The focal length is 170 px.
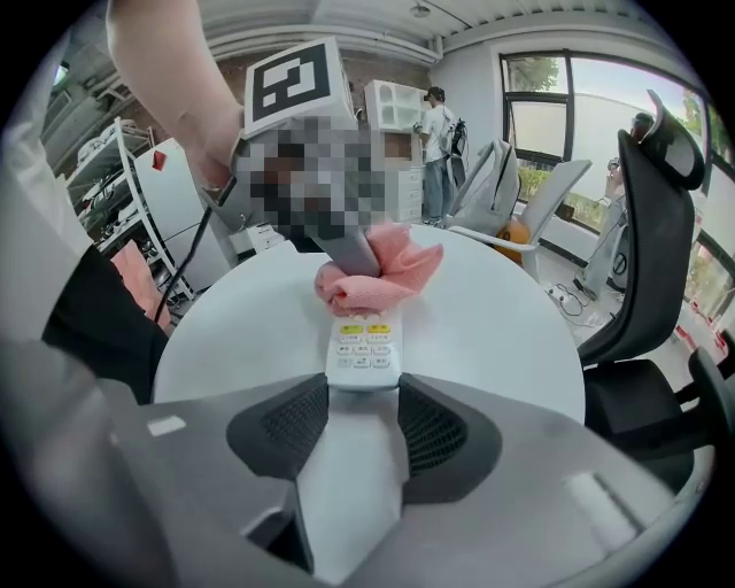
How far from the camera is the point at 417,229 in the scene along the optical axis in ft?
1.039

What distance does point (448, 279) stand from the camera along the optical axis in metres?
0.195

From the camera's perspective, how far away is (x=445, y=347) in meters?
0.130

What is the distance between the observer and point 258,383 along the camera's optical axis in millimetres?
121

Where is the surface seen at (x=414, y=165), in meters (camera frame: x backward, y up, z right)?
(-1.935, 1.611, 0.619)

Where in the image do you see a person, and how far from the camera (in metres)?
(439, 151), 1.598 metres

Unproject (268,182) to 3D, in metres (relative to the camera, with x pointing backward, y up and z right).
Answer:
(-0.086, 0.064, -0.059)

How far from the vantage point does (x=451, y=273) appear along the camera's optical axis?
0.663 ft

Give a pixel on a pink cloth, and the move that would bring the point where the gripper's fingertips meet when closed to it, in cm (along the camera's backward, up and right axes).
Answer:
[372,292], offset (-2.6, 5.1, 1.2)

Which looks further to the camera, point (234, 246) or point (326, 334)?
point (234, 246)

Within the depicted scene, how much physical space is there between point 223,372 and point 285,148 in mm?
190

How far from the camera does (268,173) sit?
0.083m

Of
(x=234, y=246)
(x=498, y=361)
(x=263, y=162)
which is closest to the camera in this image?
(x=263, y=162)

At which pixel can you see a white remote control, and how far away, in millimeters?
(364, 345), 113 millimeters

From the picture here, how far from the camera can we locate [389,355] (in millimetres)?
107

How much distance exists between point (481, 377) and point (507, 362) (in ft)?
0.091

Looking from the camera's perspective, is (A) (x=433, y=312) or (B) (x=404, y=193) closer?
(A) (x=433, y=312)

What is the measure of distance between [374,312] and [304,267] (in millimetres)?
163

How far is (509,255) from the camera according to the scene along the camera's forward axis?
51.1 cm

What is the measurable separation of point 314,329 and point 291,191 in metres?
0.121
